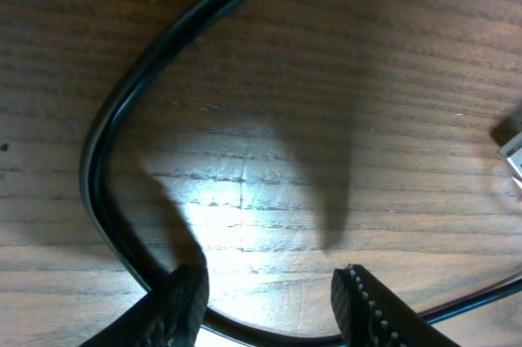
To center the gripper on the heavier-looking black curve, go left or right?
Left.

